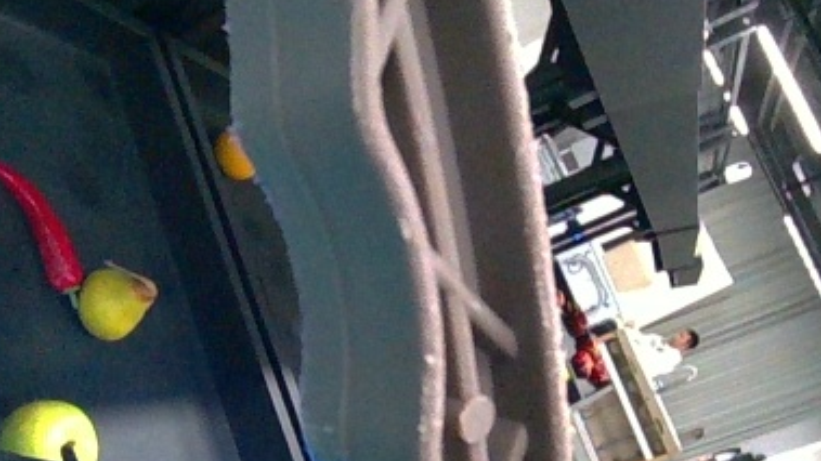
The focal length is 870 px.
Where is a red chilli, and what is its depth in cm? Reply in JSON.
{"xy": [63, 271], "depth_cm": 81.8}
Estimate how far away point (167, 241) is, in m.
1.055
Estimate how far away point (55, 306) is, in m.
0.817
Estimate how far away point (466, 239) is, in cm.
6.5
